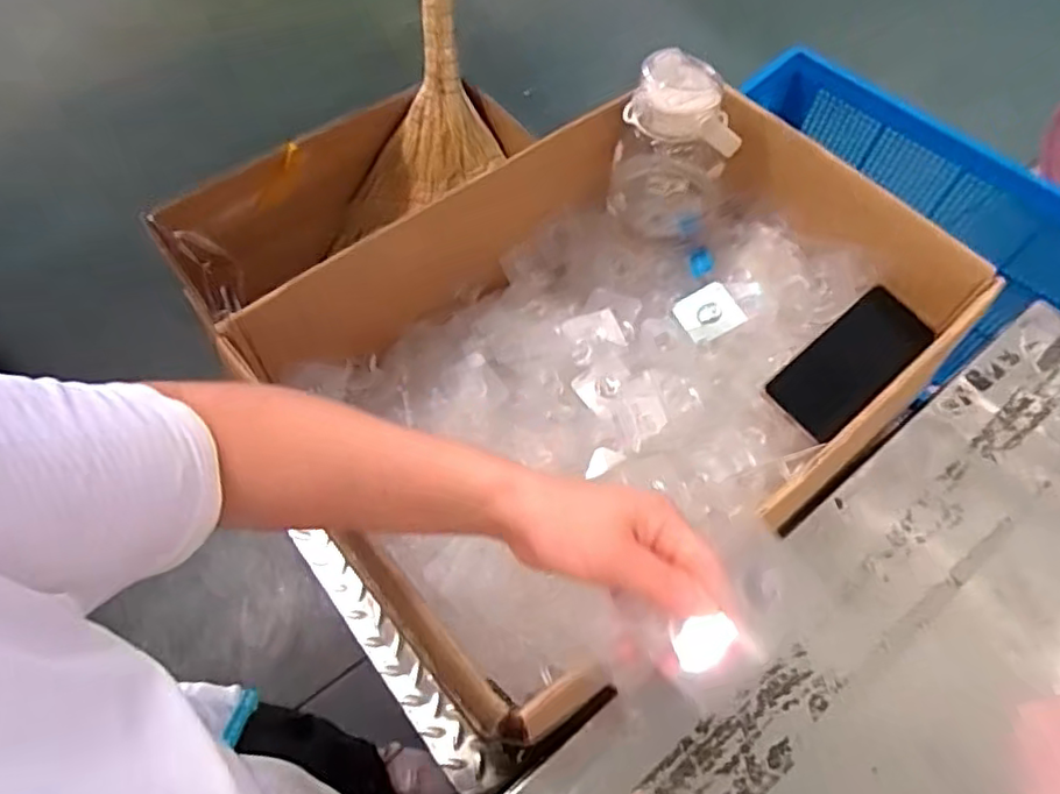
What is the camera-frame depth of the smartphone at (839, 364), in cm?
66.0
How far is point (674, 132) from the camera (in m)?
0.661
